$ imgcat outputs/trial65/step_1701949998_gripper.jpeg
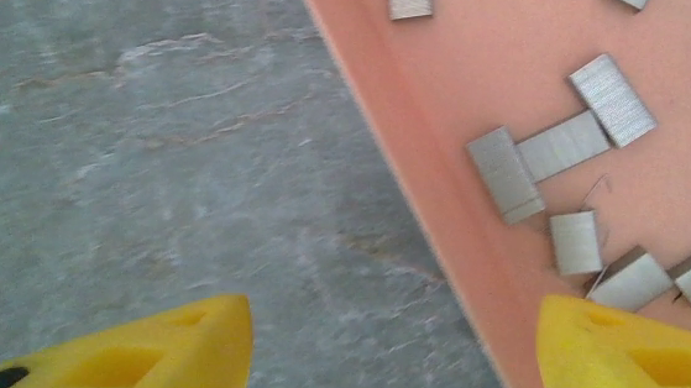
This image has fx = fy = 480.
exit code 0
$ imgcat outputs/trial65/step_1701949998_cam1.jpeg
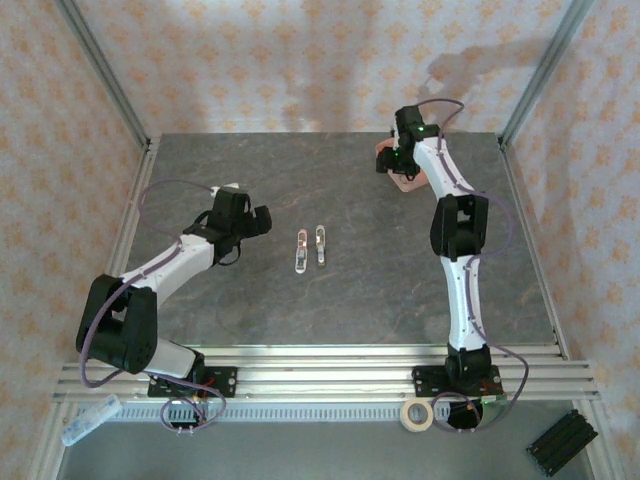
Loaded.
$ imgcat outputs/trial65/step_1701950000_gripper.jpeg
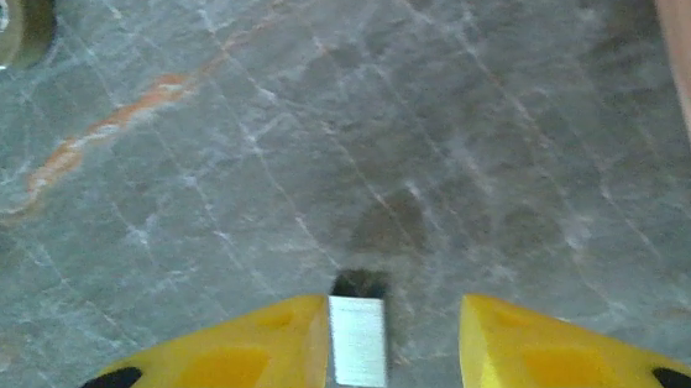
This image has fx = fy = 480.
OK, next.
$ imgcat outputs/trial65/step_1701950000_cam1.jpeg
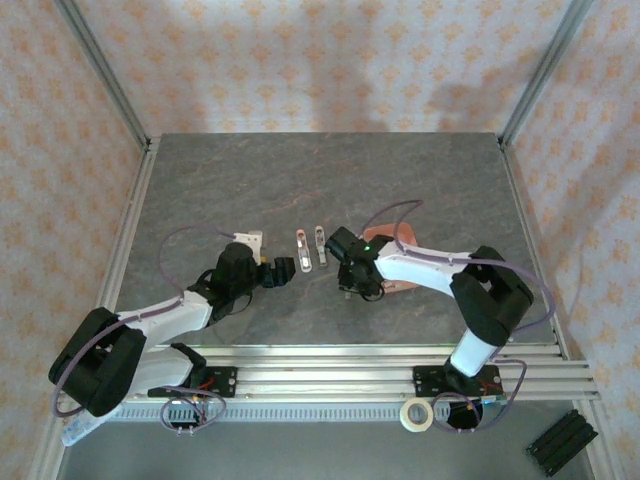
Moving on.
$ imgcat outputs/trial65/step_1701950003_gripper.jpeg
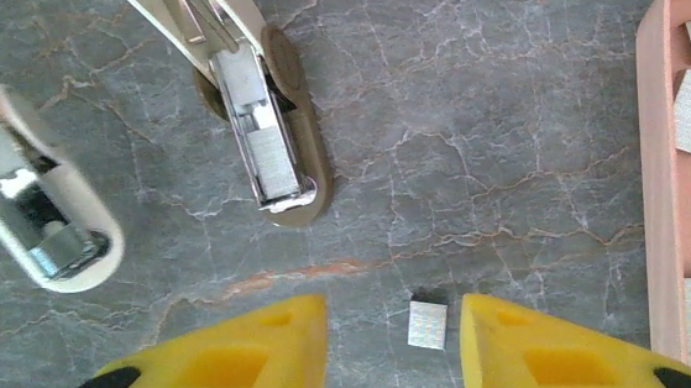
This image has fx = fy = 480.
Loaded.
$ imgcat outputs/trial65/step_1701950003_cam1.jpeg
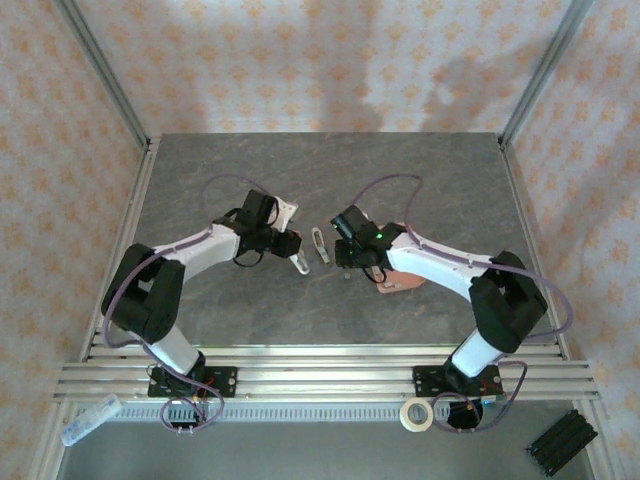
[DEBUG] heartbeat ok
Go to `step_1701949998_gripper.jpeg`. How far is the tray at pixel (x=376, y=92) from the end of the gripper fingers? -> 0.052m
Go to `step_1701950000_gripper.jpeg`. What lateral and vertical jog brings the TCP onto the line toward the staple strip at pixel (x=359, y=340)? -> 0.008m to the left / 0.019m down
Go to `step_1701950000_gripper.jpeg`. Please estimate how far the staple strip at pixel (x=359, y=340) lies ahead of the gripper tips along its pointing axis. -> 0.011m
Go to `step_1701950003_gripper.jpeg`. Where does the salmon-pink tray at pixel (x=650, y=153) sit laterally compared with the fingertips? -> 0.071m to the right
